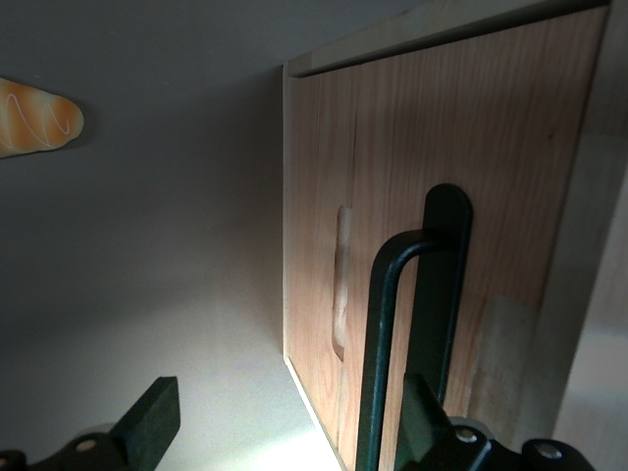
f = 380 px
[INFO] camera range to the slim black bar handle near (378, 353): 7 inches
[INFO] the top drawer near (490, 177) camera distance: 6 inches
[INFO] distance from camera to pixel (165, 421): 5 inches
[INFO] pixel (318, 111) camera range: 12 inches
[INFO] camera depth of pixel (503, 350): 6 inches
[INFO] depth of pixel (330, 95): 11 inches
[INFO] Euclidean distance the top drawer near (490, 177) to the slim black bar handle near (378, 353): 4 inches
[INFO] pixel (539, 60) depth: 5 inches
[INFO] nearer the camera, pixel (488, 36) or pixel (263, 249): pixel (488, 36)
